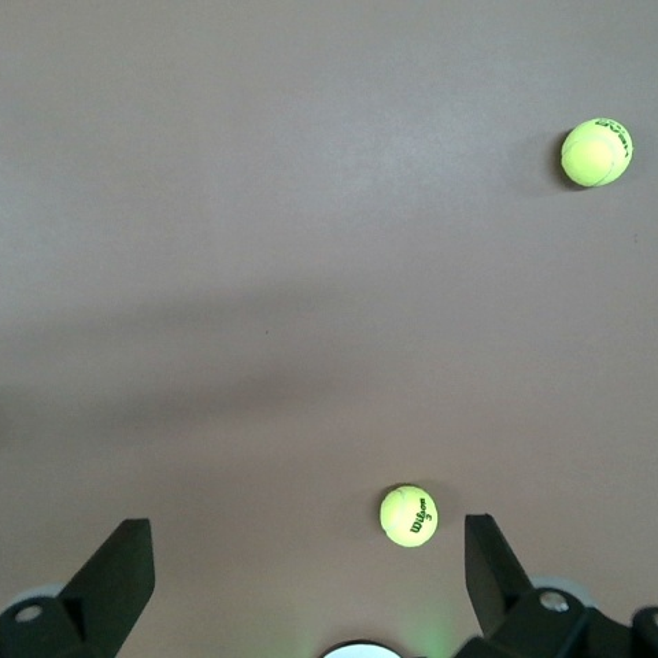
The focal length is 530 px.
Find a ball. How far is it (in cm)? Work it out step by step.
Location: (598, 147)
Opposite edges: (596, 118), (596, 185)
Size in pixels = 185 − 118 = 67 px
Physical size ≈ 6.6 cm
Depth = focal length × physical size ÷ size in pixels = 530 × 6.6 ÷ 67 = 52.2 cm
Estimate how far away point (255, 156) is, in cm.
57.2
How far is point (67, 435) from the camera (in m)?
0.636
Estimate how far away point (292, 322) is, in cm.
61.2
